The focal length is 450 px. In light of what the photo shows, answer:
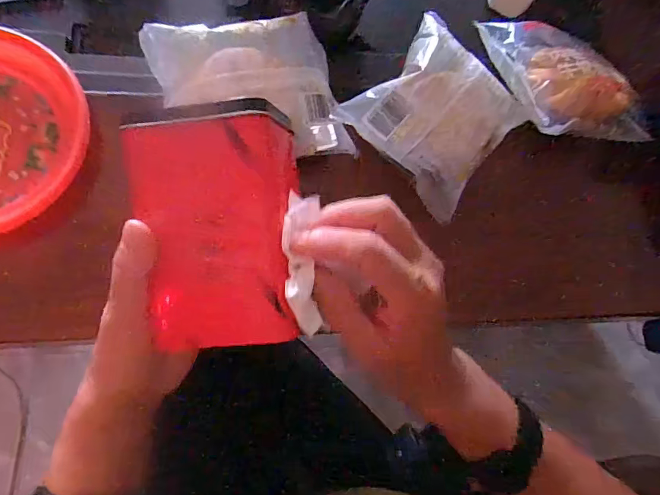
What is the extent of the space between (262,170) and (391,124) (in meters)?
0.139

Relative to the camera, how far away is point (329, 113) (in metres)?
0.352

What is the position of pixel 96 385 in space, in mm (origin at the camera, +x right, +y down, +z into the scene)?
(-141, 83, 260)

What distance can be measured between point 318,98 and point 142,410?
25.5cm

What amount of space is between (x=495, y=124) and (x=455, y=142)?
46 mm

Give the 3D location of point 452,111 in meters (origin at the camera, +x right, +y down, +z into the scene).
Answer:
(0.094, -0.105, 0.353)

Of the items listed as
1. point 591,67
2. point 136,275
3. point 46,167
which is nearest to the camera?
point 136,275

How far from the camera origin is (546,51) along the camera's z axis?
385 millimetres

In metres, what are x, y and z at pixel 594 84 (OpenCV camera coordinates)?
(0.221, -0.136, 0.386)

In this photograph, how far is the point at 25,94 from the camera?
13.74 inches

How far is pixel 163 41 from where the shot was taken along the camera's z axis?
1.126 feet

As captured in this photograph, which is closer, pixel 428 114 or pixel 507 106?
pixel 428 114

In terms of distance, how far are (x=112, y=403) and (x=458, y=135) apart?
1.020 feet

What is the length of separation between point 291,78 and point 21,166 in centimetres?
21.8

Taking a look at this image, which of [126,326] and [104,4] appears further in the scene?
[104,4]

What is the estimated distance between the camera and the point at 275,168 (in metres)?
0.262

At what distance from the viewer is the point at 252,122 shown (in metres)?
0.243

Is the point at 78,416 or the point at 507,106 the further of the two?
the point at 507,106

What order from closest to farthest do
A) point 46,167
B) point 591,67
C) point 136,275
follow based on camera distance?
point 136,275, point 46,167, point 591,67

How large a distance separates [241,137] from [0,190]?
22.1 centimetres

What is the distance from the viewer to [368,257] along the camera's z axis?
8.97 inches

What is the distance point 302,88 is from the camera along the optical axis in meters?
0.345

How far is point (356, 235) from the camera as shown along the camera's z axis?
228mm
